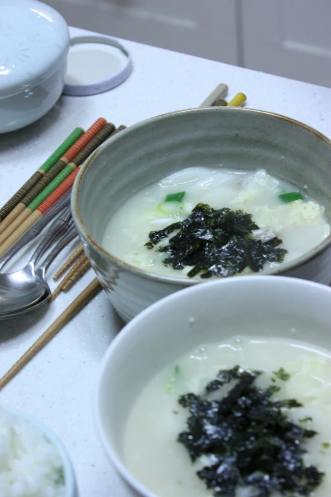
[INFO] 3D distance between the rice cake soup located at (205, 231) and the container lid located at (96, 65): 268 millimeters
[INFO] farther from lens, the wooden chopstick located at (71, 276) or the container lid located at (96, 65): the container lid
[INFO] 3D dist the wooden chopstick located at (71, 276) to the spoon handle located at (52, 235): 30 millimeters
[INFO] the wooden chopstick located at (71, 276) breadth: 7 millimeters
[INFO] length of the rice cake soup located at (205, 231): 120 millimeters
